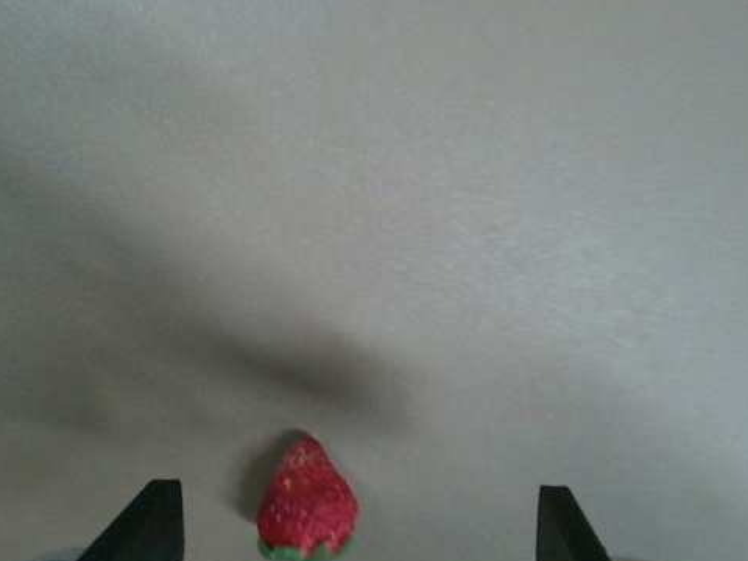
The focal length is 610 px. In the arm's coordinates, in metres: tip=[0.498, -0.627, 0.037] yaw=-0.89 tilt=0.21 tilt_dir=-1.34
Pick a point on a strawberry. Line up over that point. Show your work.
Strawberry: at (309, 507)
Spot straight below the gripper: (357, 505)
Gap right in the image: about -0.013 m
Gap up in the image: about 0.004 m
Image right, in the arm's axes = (cos(yaw), sin(yaw)) = (cos(-0.89), sin(-0.89)) = (0.629, -0.777)
Image up, in the arm's axes = (-sin(yaw), cos(yaw)) = (0.777, 0.629)
Move = gap right * image right + gap up * image up = -0.013 * (0.629, -0.777) + 0.004 * (0.777, 0.629) = (-0.005, 0.013) m
Target = tip + move = (0.498, -0.627) + (-0.005, 0.013) = (0.493, -0.614) m
Distance to move = sqrt((-0.005)^2 + 0.013^2) = 0.014 m
Lined up before the move (within 0.02 m)? 0.014 < 0.02, so yes
